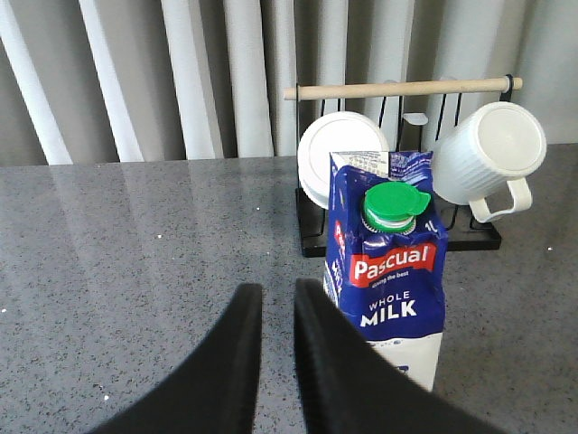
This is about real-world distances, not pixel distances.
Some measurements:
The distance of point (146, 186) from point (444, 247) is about 0.487 m.
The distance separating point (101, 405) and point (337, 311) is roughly 0.338 m.
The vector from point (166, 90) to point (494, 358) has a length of 0.548 m.
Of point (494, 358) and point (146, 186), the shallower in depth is point (494, 358).
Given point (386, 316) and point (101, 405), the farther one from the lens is point (101, 405).
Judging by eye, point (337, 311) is 0.093 m from the camera.
